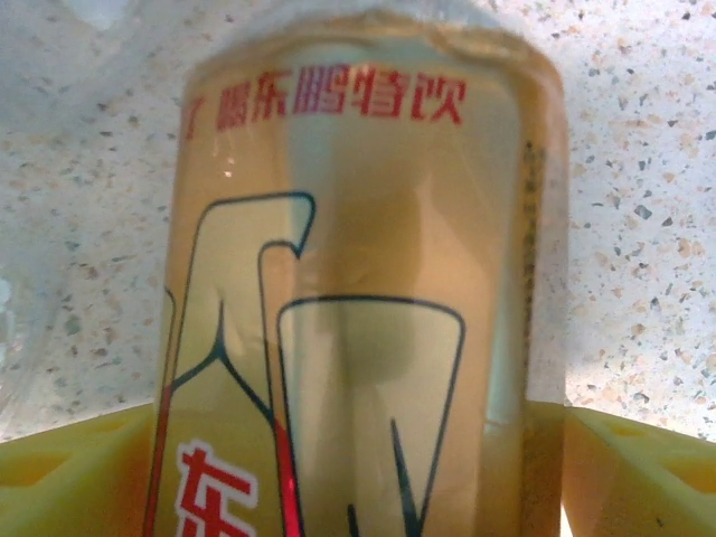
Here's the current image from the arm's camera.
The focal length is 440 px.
the orange bottle at (x=358, y=269) depth (from camera): 6.3 centimeters.
the point at (x=64, y=410) z-depth: 11.1 centimeters.
straight-line distance the orange bottle at (x=358, y=269) to the point at (x=63, y=479): 5.2 centimeters.
range to the point at (x=63, y=479): 6.1 centimeters.
viewer distance to the point at (x=398, y=488): 6.0 centimeters.
distance between the point at (x=64, y=410) and the point at (x=405, y=460): 9.7 centimeters.
deeper object, the point at (x=573, y=290) vs the point at (x=169, y=385): The point at (x=573, y=290).
the point at (x=432, y=250) z distance from camera: 6.4 centimeters.
